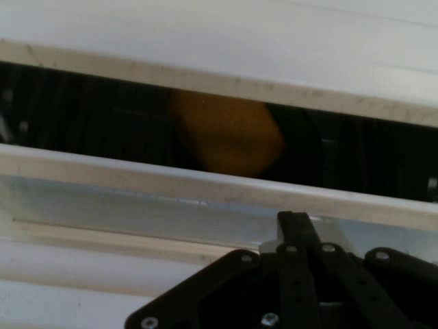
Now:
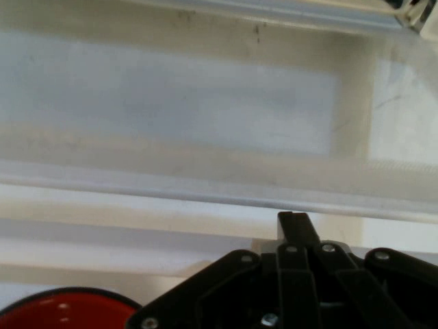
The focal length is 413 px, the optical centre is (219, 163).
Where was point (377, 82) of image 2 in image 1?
hidden
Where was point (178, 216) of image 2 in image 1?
out of view
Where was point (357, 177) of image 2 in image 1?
out of view
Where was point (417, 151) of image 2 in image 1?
out of view
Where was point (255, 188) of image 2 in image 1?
out of view
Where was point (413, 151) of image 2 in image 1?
out of view
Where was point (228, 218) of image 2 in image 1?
out of view
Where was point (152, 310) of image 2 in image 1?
on the gripper
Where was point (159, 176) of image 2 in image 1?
out of view
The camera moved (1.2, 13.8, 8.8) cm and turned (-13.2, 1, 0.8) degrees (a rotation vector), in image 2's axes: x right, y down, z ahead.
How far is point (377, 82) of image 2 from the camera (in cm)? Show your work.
Match in image 1: hidden, so can't triangulate
Estimated depth ≈ 40.6 cm
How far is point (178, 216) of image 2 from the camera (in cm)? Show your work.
Match in image 1: out of view, so can't triangulate
Estimated depth ≈ 34.6 cm
